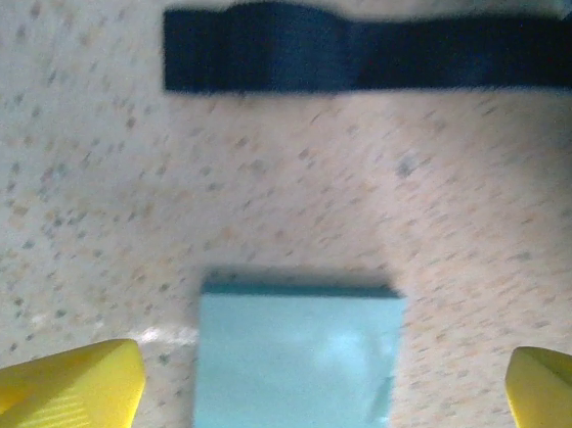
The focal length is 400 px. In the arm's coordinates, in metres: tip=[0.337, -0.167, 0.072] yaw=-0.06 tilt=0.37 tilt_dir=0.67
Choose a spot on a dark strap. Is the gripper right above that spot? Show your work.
Dark strap: at (359, 50)
Going straight down, the gripper lands at: (279, 275)
Error right in the image ≈ 0.028 m
Error up in the image ≈ 0.080 m
Image right, in the arm's axes = (cos(yaw), sin(yaw)) = (cos(-0.06), sin(-0.06)) = (0.998, -0.060)
Image up, in the arm's axes = (-sin(yaw), cos(yaw)) = (0.060, 0.998)
Move = error right × image right + error up × image up = 0.028 × (0.998, -0.060) + 0.080 × (0.060, 0.998) = (0.033, 0.078) m
Goal = tip + move = (0.337, -0.167) + (0.033, 0.078) = (0.370, -0.089) m
Length of the move = √(0.033² + 0.078²) = 0.085 m
Lined up (within 0.02 m)? 0.085 ≥ 0.02, so no
